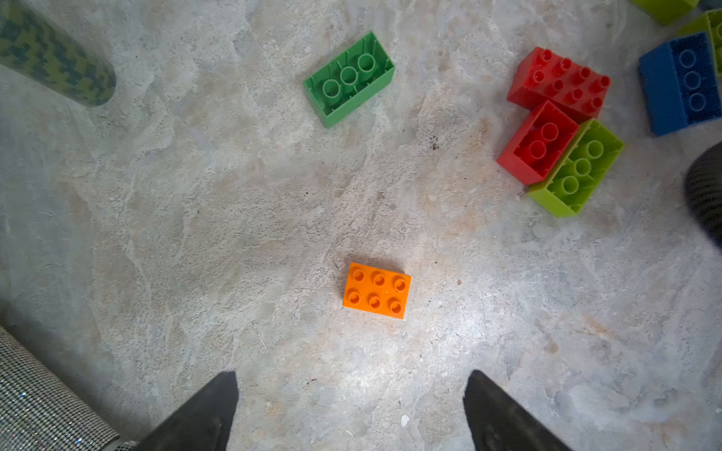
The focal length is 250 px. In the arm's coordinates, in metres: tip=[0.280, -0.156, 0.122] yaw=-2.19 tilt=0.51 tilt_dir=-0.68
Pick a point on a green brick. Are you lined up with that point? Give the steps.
Green brick: pixel (347, 82)
Spot straight below the gripper: (347, 307)
Offset right in the picture ~ 0.000 m
Offset up in the picture ~ 0.166 m
Picture right, in the arm's axes = (cos(yaw), sin(yaw)) = (cos(-2.19), sin(-2.19)) = (-0.580, -0.814)
Picture up, in the arm's axes = (-sin(yaw), cos(yaw)) = (0.814, -0.580)
Move = offset right * picture right + offset up * picture up = 0.000 * (-0.580, -0.814) + 0.166 * (0.814, -0.580) = (0.135, -0.096) m
Goal = tip + move = (0.280, -0.156) + (0.135, -0.096) = (0.415, -0.252) m
Distance to move = sqrt(0.135**2 + (-0.096)**2) = 0.166 m
Lined up (within 0.02 m)? 0.166 >= 0.02, so no
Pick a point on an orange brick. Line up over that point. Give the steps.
Orange brick: pixel (377, 288)
Spot straight below the gripper: (347, 307)
Offset right in the picture ~ 0.022 m
Offset up in the picture ~ 0.017 m
Picture right, in the arm's axes = (cos(yaw), sin(yaw)) = (cos(-2.19), sin(-2.19)) = (-0.580, -0.814)
Picture up, in the arm's axes = (-sin(yaw), cos(yaw)) = (0.814, -0.580)
Move = offset right * picture right + offset up * picture up = 0.022 * (-0.580, -0.814) + 0.017 * (0.814, -0.580) = (0.001, -0.028) m
Goal = tip + move = (0.280, -0.156) + (0.001, -0.028) = (0.281, -0.184) m
Distance to move = sqrt(0.001**2 + (-0.028)**2) = 0.028 m
Already lined up (within 0.02 m)? 0.028 >= 0.02, so no
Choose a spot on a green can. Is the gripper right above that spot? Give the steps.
Green can: pixel (61, 76)
Spot straight below the gripper: (347, 307)
Offset right in the picture ~ -0.194 m
Offset up in the picture ~ 0.157 m
Picture right, in the arm's axes = (cos(yaw), sin(yaw)) = (cos(-2.19), sin(-2.19)) = (-0.580, -0.814)
Picture up, in the arm's axes = (-sin(yaw), cos(yaw)) = (0.814, -0.580)
Move = offset right * picture right + offset up * picture up = -0.194 * (-0.580, -0.814) + 0.157 * (0.814, -0.580) = (0.240, 0.067) m
Goal = tip + move = (0.280, -0.156) + (0.240, 0.067) = (0.520, -0.089) m
Distance to move = sqrt(0.240**2 + 0.067**2) = 0.249 m
Lined up (within 0.02 m)? 0.249 >= 0.02, so no
